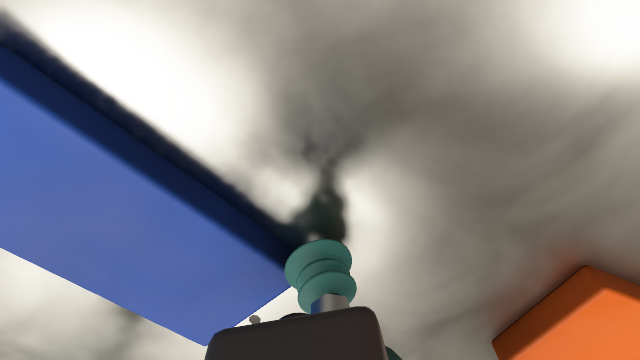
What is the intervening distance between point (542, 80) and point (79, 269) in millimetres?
162

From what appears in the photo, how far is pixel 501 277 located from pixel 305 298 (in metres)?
0.089

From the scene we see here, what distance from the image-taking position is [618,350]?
0.156 meters

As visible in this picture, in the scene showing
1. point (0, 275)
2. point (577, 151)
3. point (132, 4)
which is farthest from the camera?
point (0, 275)

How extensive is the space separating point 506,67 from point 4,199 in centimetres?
15.3

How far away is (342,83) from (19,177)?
0.320 ft

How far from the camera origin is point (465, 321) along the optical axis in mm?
166

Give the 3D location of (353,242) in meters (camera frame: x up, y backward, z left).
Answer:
(-0.024, -0.138, -0.013)

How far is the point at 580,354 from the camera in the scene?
0.158 meters

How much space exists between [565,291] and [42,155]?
0.194m

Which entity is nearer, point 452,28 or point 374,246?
point 452,28

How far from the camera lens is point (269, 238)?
0.130 m

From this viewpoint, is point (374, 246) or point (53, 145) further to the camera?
point (374, 246)

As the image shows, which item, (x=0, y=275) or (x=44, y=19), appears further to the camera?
(x=0, y=275)

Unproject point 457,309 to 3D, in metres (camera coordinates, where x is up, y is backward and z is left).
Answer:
(-0.059, -0.161, -0.062)

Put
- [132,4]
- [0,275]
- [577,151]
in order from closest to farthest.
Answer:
[132,4], [577,151], [0,275]

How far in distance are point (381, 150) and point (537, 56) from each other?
0.051 m

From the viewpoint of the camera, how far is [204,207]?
11.4cm

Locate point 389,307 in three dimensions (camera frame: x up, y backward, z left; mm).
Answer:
(-57, -160, -31)

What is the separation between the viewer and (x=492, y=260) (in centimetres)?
14.4

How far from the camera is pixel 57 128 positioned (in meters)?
0.095

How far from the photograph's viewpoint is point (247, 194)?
0.125m

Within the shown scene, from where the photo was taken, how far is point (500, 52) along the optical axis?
9.9 centimetres
